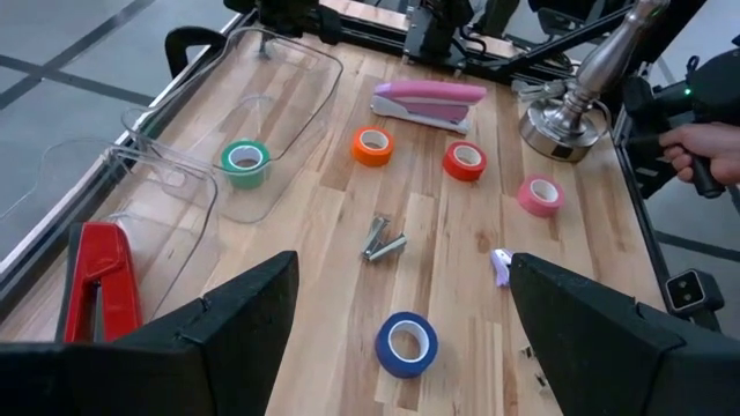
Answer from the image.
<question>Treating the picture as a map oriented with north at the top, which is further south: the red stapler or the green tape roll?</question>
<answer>the red stapler</answer>
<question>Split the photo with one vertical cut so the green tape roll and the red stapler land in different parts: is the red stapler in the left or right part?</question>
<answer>left</answer>
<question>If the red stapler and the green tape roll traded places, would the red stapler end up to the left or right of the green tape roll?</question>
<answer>right</answer>
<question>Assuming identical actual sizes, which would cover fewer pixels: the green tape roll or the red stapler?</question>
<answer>the green tape roll</answer>
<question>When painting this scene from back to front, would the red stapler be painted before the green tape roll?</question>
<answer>no</answer>
